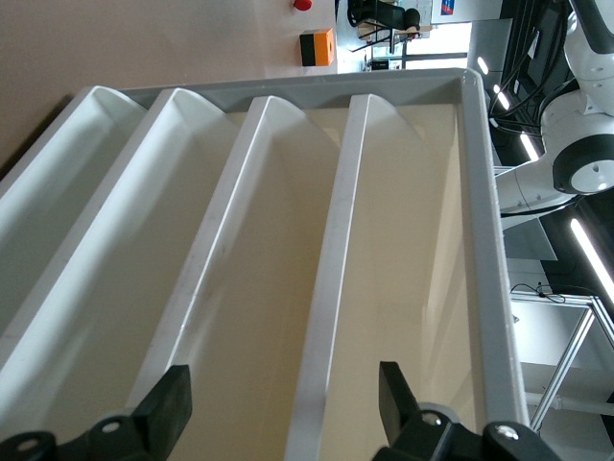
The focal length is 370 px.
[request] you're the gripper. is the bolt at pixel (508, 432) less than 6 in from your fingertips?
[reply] yep
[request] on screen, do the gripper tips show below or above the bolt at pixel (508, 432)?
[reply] above
